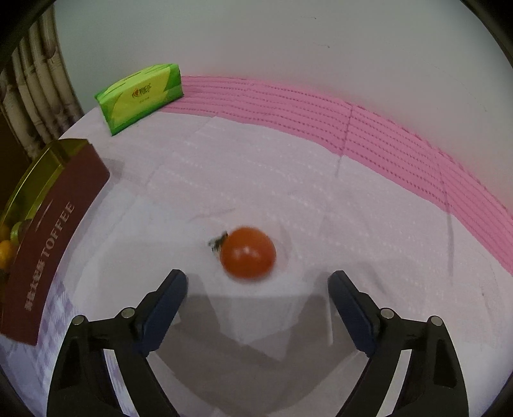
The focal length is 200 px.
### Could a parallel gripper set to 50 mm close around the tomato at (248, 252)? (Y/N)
Y.

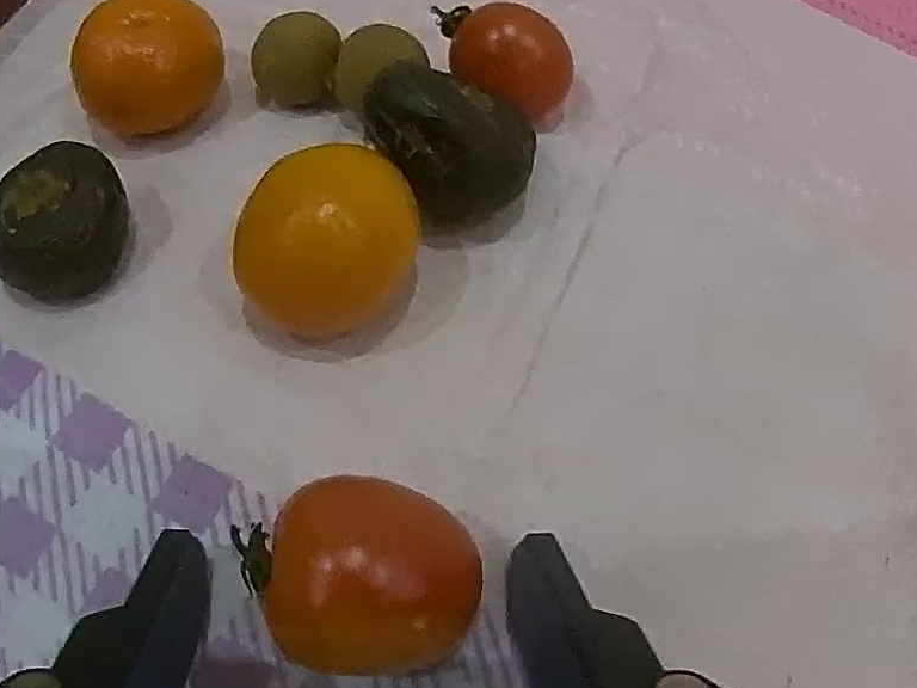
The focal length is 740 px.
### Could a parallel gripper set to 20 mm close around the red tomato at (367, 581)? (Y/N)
N.

